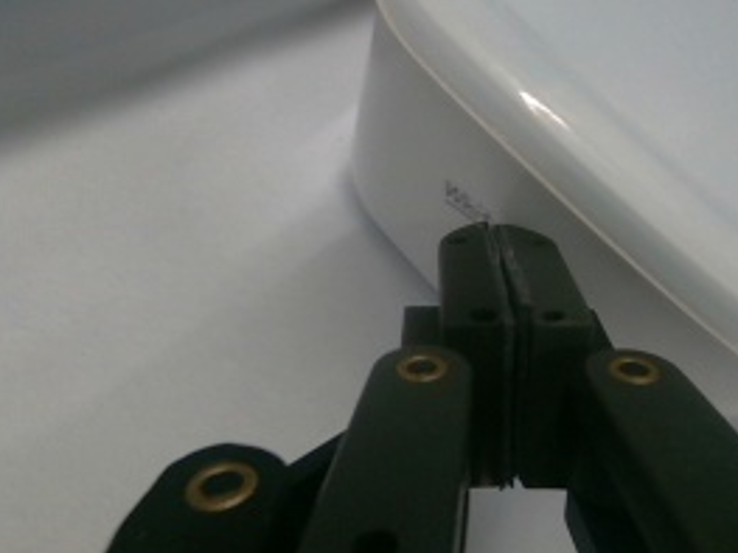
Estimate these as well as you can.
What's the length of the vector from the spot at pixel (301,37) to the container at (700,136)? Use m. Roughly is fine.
0.12 m

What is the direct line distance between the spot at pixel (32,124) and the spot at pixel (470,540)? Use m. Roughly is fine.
0.13 m

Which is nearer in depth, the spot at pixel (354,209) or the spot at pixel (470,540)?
The spot at pixel (470,540)

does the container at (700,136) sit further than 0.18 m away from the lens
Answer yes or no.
No

